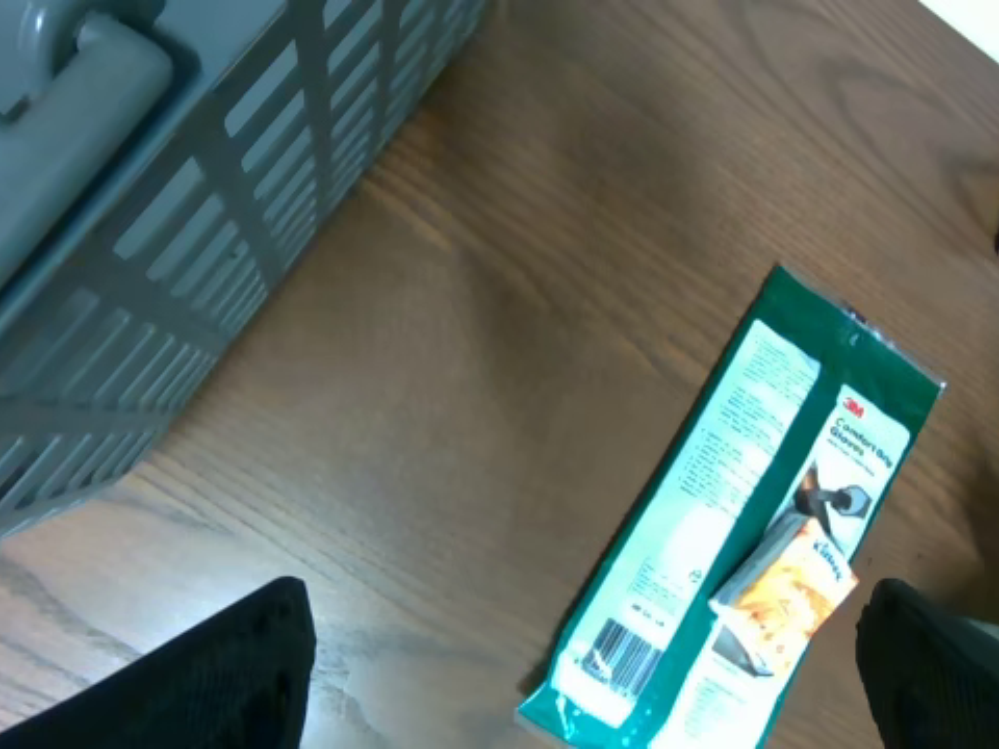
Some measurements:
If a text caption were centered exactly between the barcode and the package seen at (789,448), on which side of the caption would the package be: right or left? Right.
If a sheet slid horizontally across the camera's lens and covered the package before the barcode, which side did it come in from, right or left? Right.
